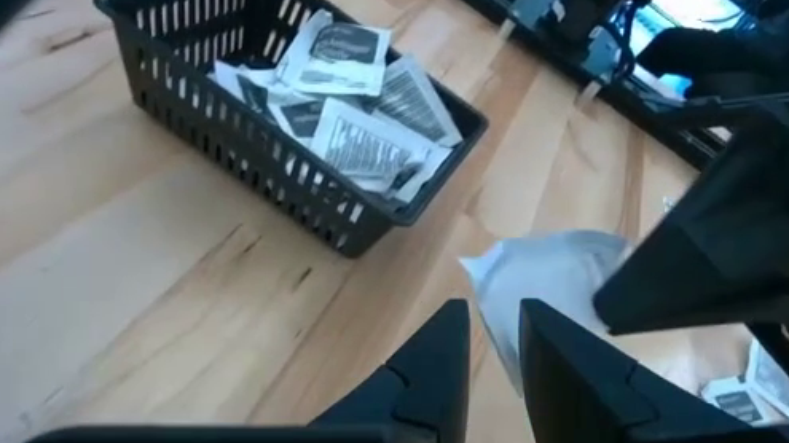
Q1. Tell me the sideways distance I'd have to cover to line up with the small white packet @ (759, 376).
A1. right 21.0 cm

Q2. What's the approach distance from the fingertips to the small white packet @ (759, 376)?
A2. 21.4 cm

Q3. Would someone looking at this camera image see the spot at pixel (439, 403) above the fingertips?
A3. no

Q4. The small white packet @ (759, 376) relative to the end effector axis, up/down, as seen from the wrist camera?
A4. down 16.4 cm

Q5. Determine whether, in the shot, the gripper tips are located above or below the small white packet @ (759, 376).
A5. above

